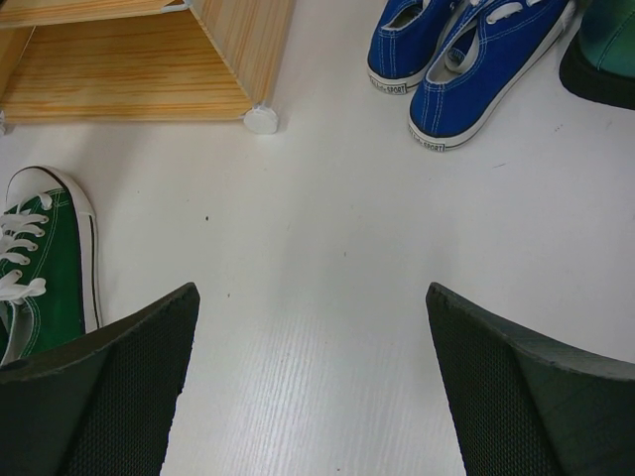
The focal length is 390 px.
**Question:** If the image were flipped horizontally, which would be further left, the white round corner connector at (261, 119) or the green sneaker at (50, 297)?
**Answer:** The white round corner connector.

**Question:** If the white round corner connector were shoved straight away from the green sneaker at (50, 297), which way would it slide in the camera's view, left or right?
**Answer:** Right.

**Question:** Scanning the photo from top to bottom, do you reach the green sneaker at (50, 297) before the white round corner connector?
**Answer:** No.

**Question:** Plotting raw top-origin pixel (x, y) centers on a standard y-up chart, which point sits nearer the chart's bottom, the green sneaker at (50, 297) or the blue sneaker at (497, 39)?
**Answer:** The blue sneaker.

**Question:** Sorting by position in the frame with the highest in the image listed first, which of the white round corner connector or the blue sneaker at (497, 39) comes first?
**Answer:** The blue sneaker.

